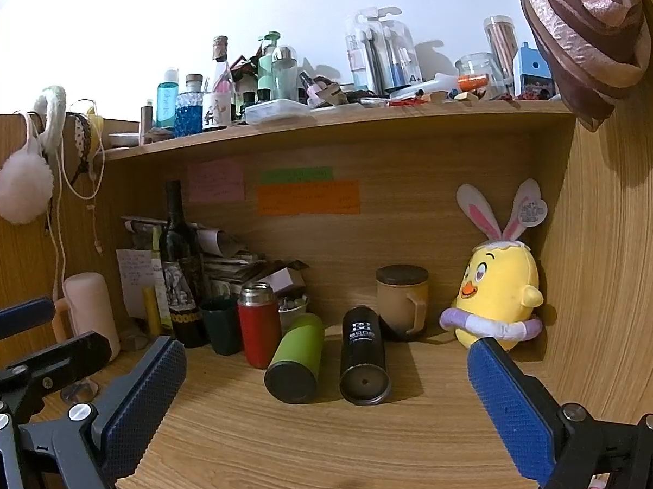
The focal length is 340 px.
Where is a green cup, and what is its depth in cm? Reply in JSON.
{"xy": [293, 370], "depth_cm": 38.9}
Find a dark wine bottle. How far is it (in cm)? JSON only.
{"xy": [179, 243], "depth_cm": 52.7}
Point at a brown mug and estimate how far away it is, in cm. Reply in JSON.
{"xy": [402, 284], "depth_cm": 52.3}
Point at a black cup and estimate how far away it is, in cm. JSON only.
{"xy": [218, 311], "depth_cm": 50.0}
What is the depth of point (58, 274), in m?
0.444
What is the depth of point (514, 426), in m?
0.071
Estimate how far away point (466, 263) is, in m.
0.574
